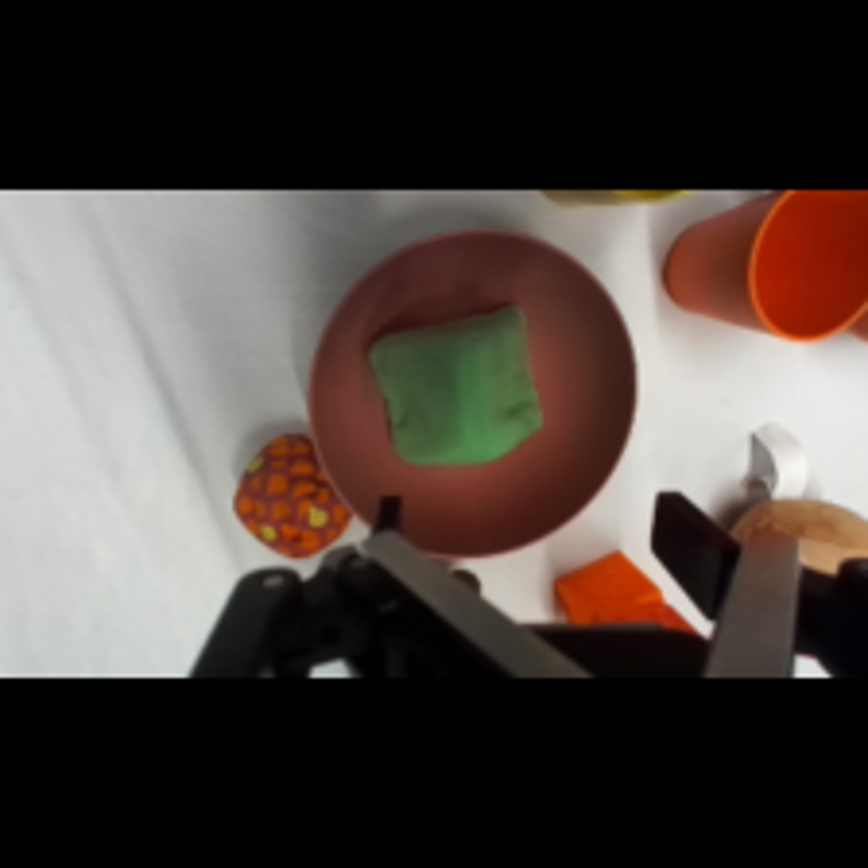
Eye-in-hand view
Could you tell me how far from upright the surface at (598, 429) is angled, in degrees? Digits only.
24
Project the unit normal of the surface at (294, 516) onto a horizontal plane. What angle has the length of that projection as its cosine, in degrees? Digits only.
88
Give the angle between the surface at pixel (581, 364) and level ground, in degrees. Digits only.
61
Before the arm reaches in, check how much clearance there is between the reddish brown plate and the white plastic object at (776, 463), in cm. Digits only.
14.2
